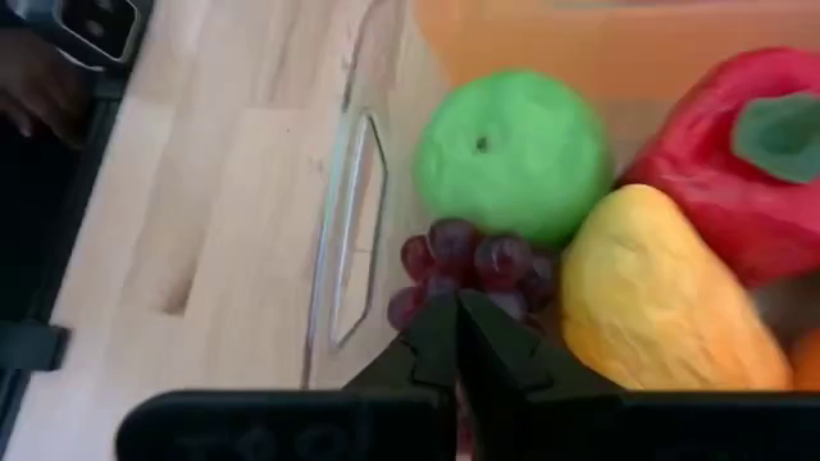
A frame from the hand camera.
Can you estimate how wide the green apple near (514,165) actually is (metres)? around 0.069 metres
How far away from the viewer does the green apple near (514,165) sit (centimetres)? around 14.2 centimetres
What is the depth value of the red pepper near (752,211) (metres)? around 0.125 metres
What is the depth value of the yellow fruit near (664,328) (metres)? around 0.126 metres
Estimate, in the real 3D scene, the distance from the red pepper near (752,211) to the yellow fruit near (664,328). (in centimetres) around 4.4 centimetres
